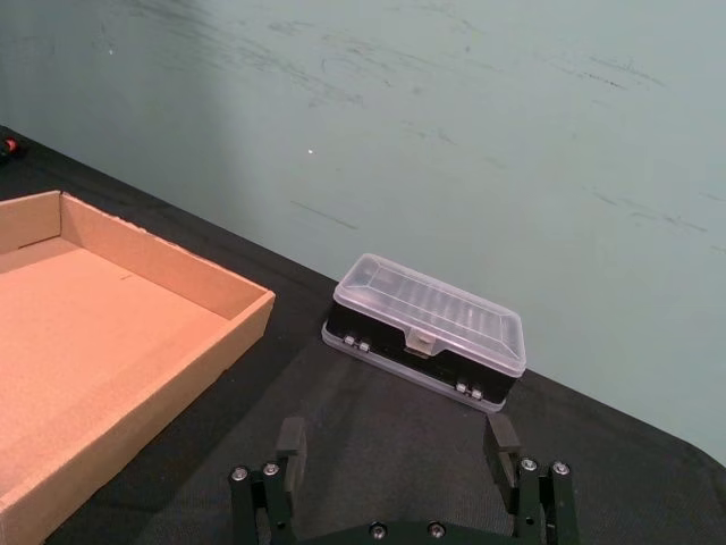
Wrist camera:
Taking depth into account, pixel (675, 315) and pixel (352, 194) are 0.485 meters apart.
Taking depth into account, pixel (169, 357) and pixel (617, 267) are 0.570 meters apart.
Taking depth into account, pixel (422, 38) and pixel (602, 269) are 0.397 meters apart.
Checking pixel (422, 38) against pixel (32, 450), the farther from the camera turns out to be pixel (422, 38).
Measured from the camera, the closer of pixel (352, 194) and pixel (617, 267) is pixel (617, 267).
